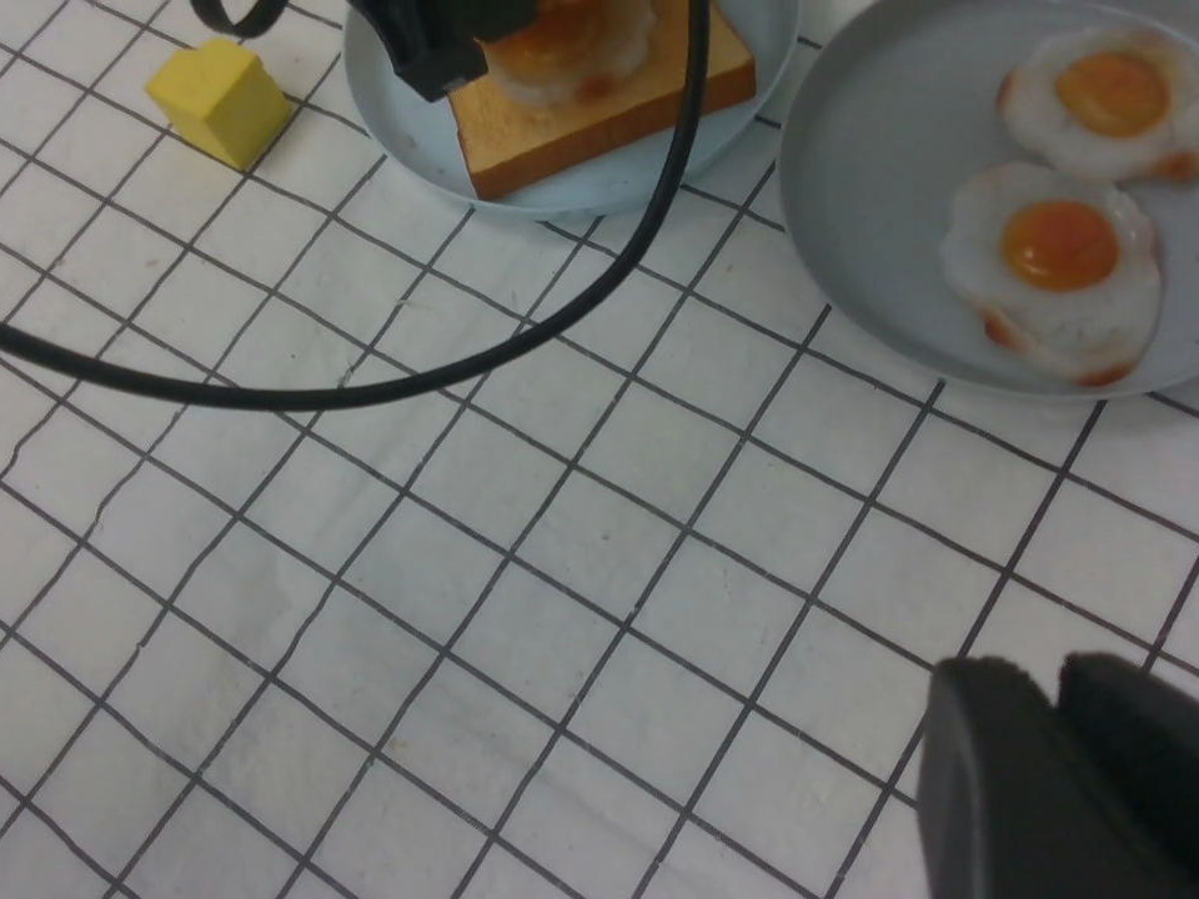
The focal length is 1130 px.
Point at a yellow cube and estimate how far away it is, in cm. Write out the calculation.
Position in the image: (211, 89)
Edges: (186, 139), (256, 56)
Span in the image = √((256 - 186)² + (139 - 56)²) = 109 px
Actual span ≈ 4.7 cm
Distance = focal length · actual span / span in the image = 1130 · 4.7 / 109 = 48.7 cm
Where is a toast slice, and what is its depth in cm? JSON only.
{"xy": [522, 141], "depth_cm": 44.1}
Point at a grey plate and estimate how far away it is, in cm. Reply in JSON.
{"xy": [894, 129], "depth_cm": 43.4}
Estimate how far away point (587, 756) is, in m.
0.370
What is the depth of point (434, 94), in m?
0.330
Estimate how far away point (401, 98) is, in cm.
47.8
